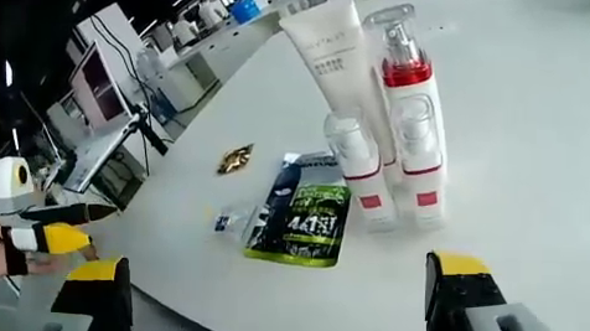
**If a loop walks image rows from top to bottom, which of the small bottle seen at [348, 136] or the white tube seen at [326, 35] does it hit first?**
The white tube.

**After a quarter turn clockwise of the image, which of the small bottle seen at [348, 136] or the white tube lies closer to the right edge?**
The white tube.

